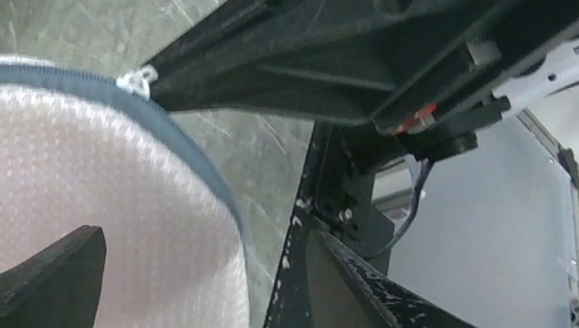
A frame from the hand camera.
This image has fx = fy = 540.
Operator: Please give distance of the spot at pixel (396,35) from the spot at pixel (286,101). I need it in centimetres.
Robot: 4.0 cm
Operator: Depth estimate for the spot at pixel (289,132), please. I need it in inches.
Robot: 19.7 in
